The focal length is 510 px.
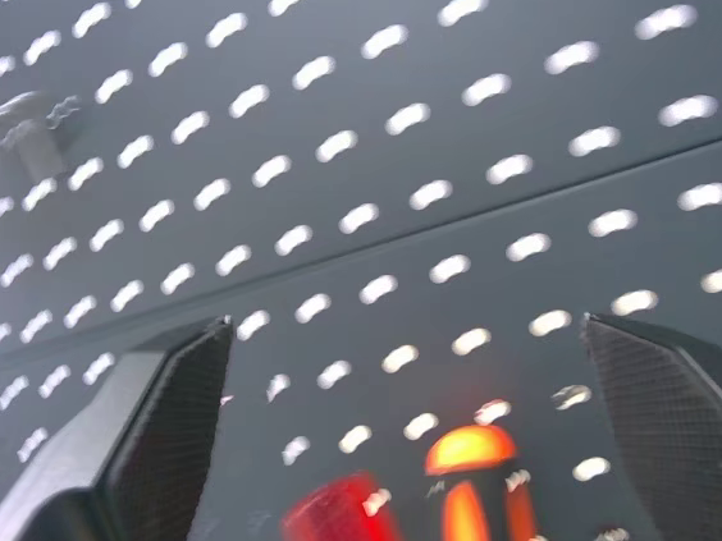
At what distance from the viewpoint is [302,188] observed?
0.562 ft

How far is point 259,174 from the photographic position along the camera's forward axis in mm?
172

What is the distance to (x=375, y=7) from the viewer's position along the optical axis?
157 mm

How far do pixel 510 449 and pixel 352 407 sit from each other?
0.186 ft

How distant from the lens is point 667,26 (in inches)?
5.68

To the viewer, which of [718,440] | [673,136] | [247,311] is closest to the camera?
[718,440]

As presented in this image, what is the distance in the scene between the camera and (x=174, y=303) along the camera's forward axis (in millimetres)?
187

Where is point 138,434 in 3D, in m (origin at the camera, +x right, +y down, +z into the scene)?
(-0.027, 0.020, 0.061)

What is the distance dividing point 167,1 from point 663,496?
187mm

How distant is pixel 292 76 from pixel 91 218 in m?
0.090

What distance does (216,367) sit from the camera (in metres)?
0.088

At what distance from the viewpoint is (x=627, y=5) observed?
146 mm

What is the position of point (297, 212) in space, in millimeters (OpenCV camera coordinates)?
(-21, -20, 173)

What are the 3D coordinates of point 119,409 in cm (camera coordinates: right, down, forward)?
(-3.1, 1.8, 6.5)

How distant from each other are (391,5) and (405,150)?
44 mm

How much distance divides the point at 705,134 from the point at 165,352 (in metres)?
0.161

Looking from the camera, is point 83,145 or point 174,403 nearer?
point 174,403

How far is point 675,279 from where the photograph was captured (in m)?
0.158

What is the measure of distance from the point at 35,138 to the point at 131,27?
0.178 ft

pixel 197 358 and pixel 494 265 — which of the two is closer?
pixel 197 358

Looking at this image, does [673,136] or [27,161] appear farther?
[27,161]

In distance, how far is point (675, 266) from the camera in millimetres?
157

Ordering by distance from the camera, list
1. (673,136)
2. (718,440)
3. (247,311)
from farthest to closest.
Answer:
(247,311)
(673,136)
(718,440)
